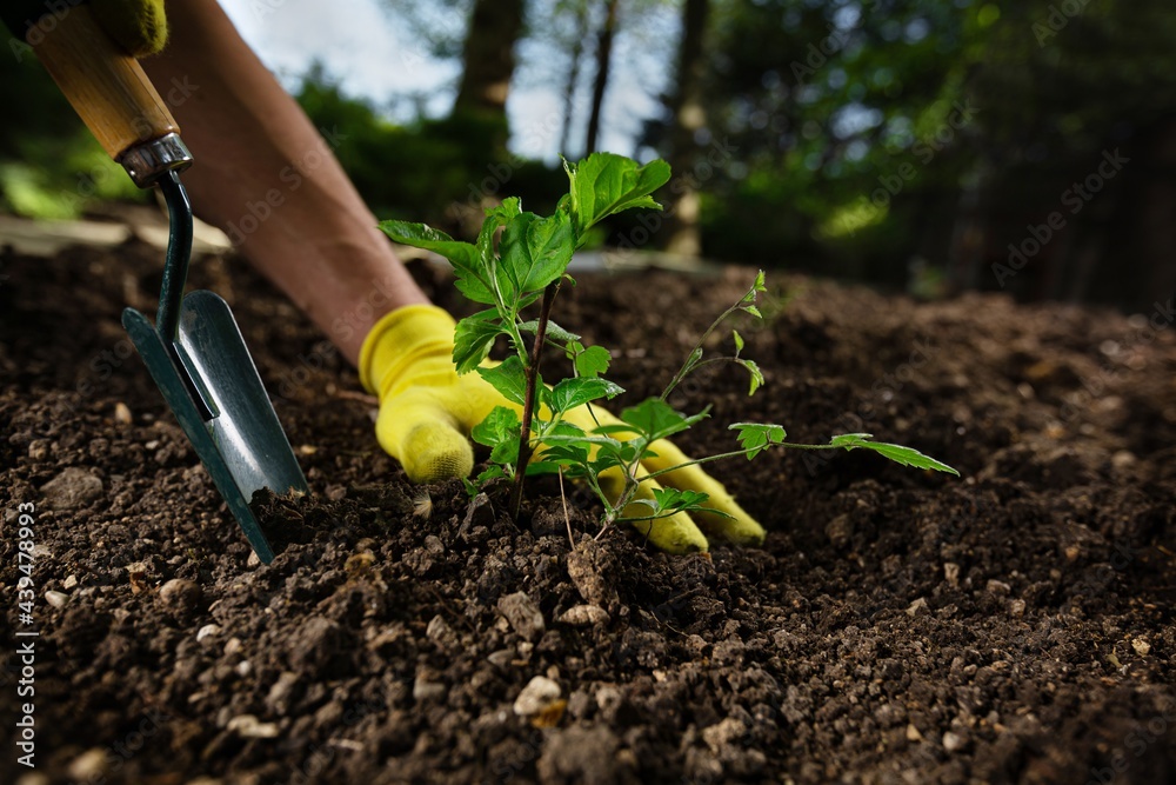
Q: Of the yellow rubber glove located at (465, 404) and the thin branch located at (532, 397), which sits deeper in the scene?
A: The yellow rubber glove
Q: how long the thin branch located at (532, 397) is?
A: ~8.8 centimeters
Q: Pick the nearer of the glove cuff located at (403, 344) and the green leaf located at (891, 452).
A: The green leaf
